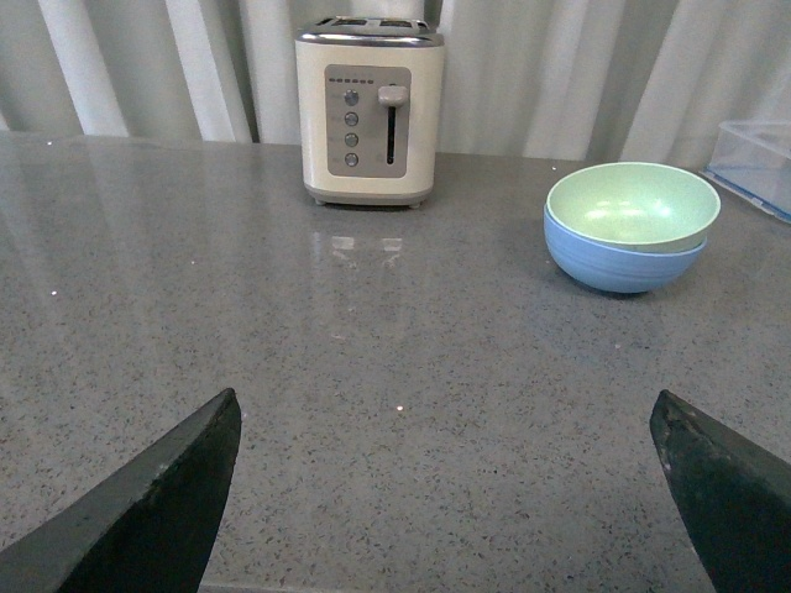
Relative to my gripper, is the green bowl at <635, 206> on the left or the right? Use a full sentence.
Measured against the claw, the green bowl at <635, 206> lies right.
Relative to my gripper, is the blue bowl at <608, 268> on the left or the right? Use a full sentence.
Measured against the claw, the blue bowl at <608, 268> lies right.
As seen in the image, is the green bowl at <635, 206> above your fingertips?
Yes.
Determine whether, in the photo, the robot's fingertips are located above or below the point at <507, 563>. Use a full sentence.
In the photo, the robot's fingertips are above the point at <507, 563>.
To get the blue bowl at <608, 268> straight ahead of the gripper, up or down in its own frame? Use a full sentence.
For pointing at the blue bowl at <608, 268>, the required vertical shift in gripper coordinates is down.
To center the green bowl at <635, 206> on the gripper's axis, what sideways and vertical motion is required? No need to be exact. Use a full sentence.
To line the gripper up with the green bowl at <635, 206> in its own frame, it should move 0.22 meters right and 0.08 meters down.
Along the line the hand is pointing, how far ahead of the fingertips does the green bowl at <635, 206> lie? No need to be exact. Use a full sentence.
Depth-wise, along the approach, the green bowl at <635, 206> lies in front of the fingers by 0.37 meters.
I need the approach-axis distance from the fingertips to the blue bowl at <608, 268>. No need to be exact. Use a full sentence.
The gripper's remaining advance to be level with the blue bowl at <608, 268> is 0.27 meters.
